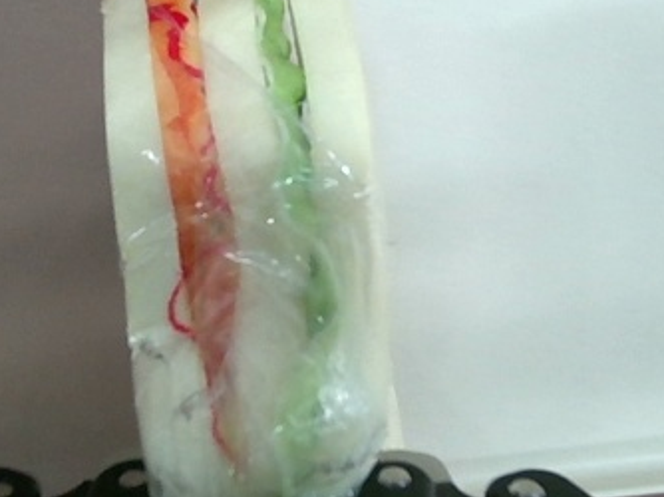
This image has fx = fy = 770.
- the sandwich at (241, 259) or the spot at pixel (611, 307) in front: sandwich at (241, 259)
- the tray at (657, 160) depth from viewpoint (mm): 291
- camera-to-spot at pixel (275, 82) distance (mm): 149
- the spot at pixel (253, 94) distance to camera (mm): 146
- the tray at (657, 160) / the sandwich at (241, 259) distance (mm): 214
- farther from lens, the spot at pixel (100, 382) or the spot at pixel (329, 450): spot at pixel (100, 382)
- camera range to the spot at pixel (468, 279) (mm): 312
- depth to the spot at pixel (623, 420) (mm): 322
